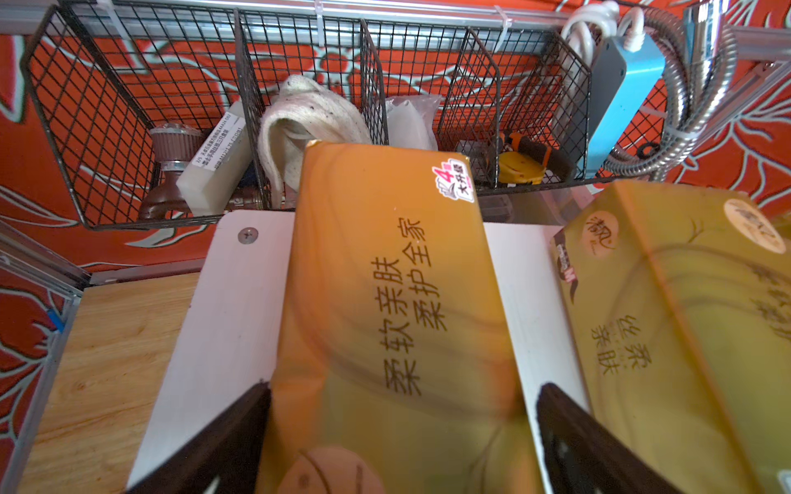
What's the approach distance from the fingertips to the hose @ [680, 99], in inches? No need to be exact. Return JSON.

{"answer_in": 8}

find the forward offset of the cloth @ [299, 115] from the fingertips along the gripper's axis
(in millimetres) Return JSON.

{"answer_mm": 142}

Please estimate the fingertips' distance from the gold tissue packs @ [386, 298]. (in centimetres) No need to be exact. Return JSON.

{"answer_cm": 3}

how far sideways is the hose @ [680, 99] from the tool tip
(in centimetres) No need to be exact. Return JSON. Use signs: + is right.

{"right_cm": 25}

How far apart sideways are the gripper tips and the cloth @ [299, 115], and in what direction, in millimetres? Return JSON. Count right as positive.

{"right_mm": -68}

